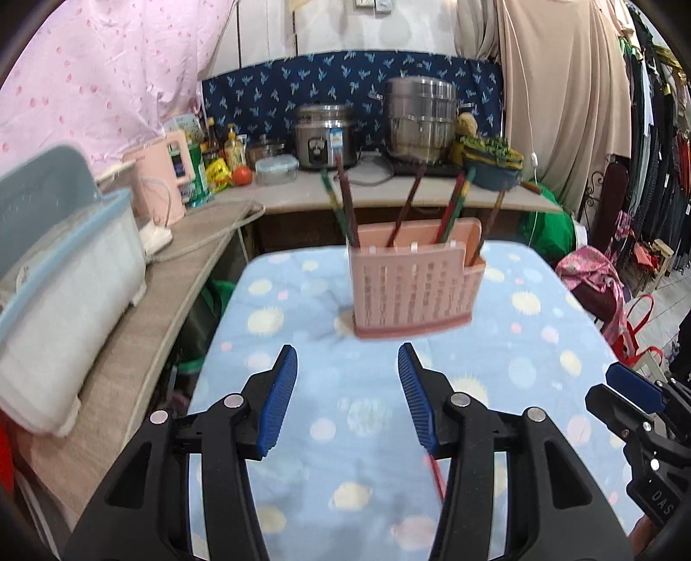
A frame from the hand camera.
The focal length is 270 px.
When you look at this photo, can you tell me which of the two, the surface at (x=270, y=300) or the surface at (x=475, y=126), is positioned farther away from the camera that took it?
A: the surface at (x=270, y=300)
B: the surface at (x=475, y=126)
B
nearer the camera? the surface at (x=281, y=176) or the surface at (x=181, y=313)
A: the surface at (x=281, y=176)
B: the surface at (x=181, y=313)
B
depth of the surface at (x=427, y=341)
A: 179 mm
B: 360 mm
B
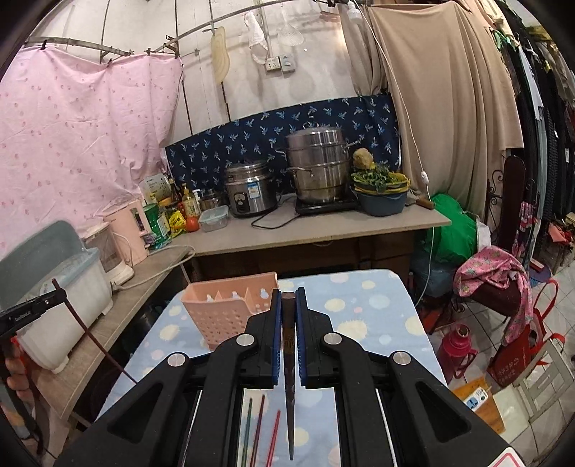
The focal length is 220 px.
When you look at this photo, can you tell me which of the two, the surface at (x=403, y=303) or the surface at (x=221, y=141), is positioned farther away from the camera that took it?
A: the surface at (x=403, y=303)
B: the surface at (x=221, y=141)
B
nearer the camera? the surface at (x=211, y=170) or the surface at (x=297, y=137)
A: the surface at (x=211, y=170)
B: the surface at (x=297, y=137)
B
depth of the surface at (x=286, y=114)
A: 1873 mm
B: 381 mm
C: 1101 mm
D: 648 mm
C
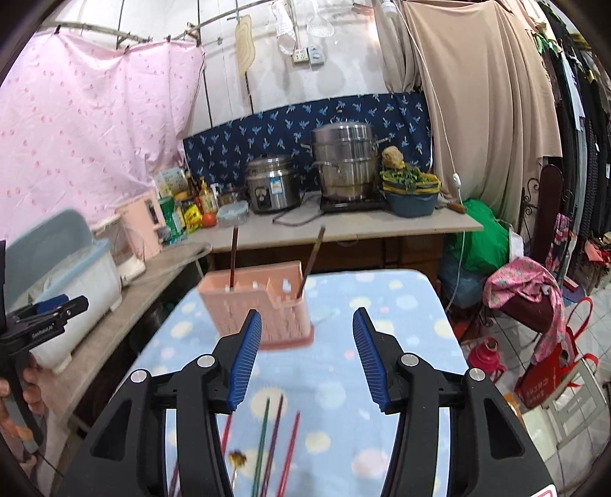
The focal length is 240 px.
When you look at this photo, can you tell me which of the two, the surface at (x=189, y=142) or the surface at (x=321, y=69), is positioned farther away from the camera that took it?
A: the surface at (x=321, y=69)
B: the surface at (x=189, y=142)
B
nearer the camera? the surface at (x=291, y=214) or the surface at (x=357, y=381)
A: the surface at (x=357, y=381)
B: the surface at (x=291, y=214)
A
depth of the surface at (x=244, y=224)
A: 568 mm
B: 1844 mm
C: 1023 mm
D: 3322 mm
C
